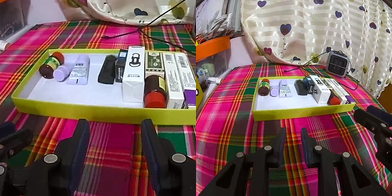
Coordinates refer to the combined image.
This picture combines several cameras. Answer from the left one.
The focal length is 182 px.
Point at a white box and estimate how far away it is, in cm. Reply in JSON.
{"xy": [135, 77], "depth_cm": 25.0}
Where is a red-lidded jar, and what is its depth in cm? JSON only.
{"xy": [154, 93], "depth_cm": 24.3}
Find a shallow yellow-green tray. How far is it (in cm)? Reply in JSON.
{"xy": [106, 110], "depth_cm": 22.8}
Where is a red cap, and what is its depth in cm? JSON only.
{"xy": [58, 57], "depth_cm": 34.3}
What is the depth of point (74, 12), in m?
0.57
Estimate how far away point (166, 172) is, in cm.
7.2
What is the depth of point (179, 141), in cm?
21.3
